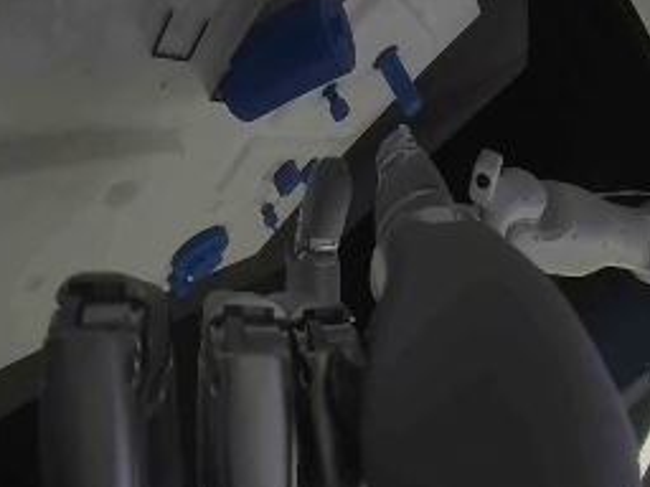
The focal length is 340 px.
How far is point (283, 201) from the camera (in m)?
0.38
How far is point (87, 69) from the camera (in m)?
0.10
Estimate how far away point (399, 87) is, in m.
0.23
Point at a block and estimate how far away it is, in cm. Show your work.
Location: (288, 57)
Edges: (264, 20), (306, 93)
Span in the image = √((306 - 264)² + (93 - 20)²) = 84 px
Actual span ≈ 3.2 cm
Depth = focal length × actual span / span in the image = 340 × 3.2 / 84 = 13.0 cm
